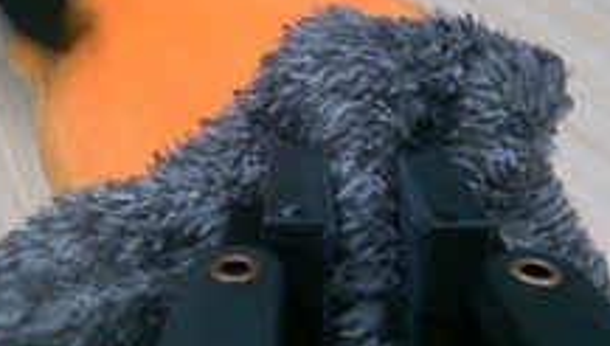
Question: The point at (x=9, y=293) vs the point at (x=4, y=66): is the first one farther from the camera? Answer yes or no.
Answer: no

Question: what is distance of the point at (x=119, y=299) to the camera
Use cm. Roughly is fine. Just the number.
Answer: 8

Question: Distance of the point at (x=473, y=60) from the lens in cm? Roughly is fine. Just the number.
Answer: 9

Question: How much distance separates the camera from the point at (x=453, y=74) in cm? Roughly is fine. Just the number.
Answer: 9

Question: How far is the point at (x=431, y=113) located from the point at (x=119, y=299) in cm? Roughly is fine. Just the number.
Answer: 5

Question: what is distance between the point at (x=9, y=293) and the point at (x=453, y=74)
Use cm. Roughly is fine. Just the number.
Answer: 7

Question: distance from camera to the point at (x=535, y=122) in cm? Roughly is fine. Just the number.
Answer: 9

